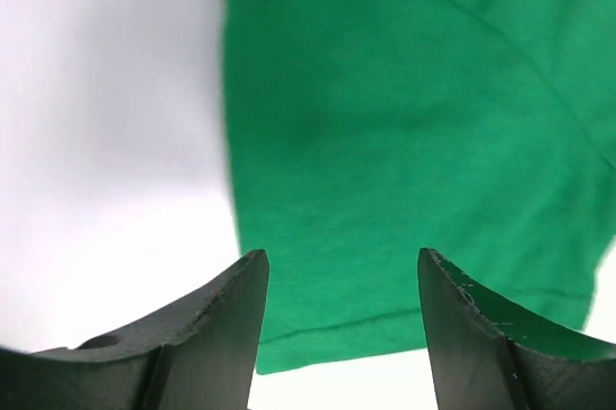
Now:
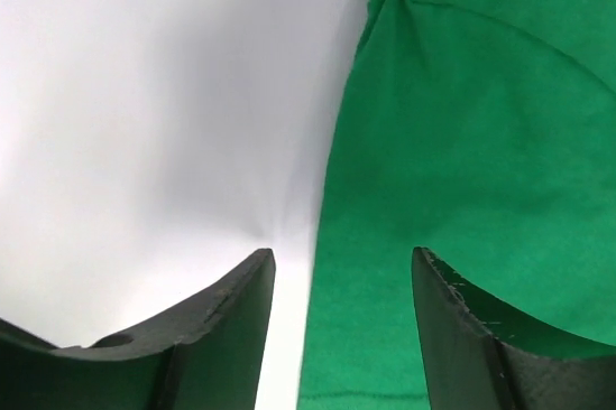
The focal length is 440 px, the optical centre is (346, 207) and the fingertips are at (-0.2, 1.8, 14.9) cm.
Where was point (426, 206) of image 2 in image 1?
[325, 138]
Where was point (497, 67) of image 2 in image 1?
out of view
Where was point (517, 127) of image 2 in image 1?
[387, 51]
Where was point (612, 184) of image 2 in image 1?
[480, 90]
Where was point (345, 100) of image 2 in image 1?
[227, 50]
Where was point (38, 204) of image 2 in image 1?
out of view
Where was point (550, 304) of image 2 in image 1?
[455, 210]
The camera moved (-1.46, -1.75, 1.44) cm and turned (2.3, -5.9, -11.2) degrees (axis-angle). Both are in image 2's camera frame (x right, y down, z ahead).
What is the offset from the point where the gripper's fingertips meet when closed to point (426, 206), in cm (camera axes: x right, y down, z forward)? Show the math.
In image 1: (325, 138)
Lens distortion: small
Corrected for the turn = (325, 138) rotated by (-2.3, 5.9, 11.2) degrees = (382, 157)
Shift in y = 157 - 206 = -49 px
Pixels from centre = 157 - 207 = -50 px
Depth = (focal length * move down - pixels from centre * move ahead) / shift = (440 * (-1.75) - (-50) * 1.44) / (-49) = (-770 - (-72)) / (-49) = -698 / (-49) = 14.2 cm
Right of the camera = (x - centre x) * depth / focal length = (426 - 346) * 14.2 / 440 = 2.6 cm
Down from the camera = (y - centre y) * depth / focal length = (206 - 207) * 14.2 / 440 = 0.0 cm
From the fingertips = (right, down, depth) - fingertips = (2.6, 0.0, 14.2) - (-0.2, 1.8, 14.9) = (2.8, -1.8, -0.7) cm
Between the fingers? maybe
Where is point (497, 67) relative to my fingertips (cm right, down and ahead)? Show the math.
In image 1: out of view, so can't triangulate
Depth by eye ≈ 13.0 cm
Right of the camera = (x - centre x) * depth / focal length = (497 - 346) * 13.0 / 440 = 4.5 cm
Down from the camera = (y - centre y) * depth / focal length = (67 - 207) * 13.0 / 440 = -4.1 cm
From the fingertips = (right, down, depth) - fingertips = (4.5, -4.1, 13.0) - (-0.2, 1.8, 14.9) = (4.7, -5.9, -1.9) cm
Between the fingers? no
